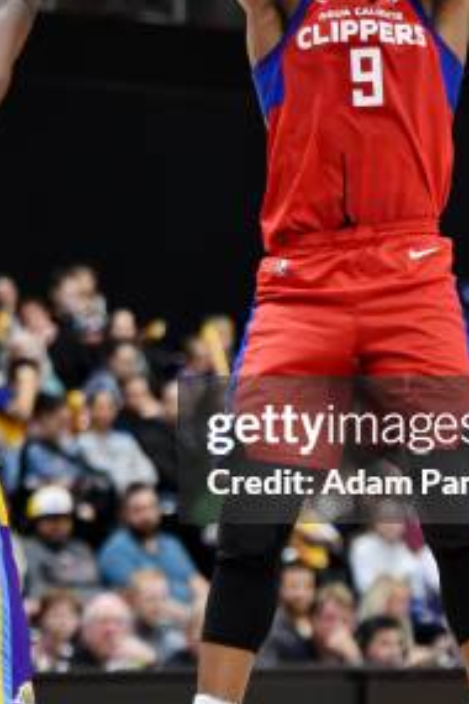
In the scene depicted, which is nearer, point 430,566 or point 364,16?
point 364,16

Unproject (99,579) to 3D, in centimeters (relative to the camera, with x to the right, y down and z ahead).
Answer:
(-68, 116, 1392)

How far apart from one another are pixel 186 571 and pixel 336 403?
22.2ft

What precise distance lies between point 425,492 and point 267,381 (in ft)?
1.71

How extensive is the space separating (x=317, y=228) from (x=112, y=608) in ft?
19.1

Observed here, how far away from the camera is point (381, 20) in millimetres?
7480

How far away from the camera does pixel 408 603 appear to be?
46.8 ft

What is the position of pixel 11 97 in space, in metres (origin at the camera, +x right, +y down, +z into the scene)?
(-1.62, -1.84, 19.61)

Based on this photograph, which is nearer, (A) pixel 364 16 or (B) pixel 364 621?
(A) pixel 364 16

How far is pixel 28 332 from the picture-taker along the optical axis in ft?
50.2

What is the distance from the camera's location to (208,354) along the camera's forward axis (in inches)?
645

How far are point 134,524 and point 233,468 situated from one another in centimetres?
678

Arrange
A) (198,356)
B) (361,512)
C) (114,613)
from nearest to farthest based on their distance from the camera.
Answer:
(361,512)
(114,613)
(198,356)

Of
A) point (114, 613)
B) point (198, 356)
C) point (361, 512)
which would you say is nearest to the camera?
point (361, 512)

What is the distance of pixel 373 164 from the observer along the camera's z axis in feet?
24.3

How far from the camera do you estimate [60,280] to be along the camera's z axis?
1675 cm

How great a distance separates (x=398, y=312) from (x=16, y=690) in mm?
1554

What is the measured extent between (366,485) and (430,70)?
1.33m

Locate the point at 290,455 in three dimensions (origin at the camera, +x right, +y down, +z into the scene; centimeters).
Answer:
(15, 28, 735)

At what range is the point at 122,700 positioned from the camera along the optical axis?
11592 millimetres

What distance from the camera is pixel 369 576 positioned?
47.8 feet

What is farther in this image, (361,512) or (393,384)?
(361,512)

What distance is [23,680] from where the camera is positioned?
21.7 feet
